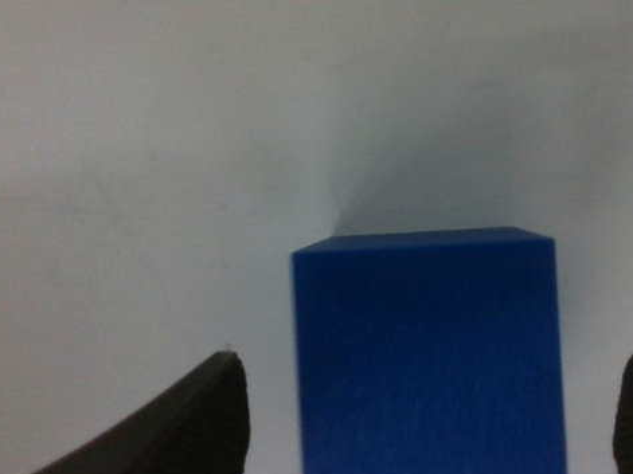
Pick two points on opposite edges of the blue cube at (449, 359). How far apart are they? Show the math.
Physical size: about 4.9 cm
Opposite edges: (299, 367), (559, 354)
Size in the image = sqrt((559 - 299)^2 + (367 - 354)^2) = 260 px
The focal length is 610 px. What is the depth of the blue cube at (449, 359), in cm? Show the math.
Distance = focal length * physical size / size in the image = 610 * 4.9 / 260 = 11.5 cm
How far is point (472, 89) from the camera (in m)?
0.160
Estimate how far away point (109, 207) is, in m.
0.163
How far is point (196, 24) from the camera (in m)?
0.161
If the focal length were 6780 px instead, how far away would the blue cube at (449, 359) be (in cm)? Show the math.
Distance = focal length * physical size / size in the image = 6780 * 4.9 / 260 = 127.8 cm
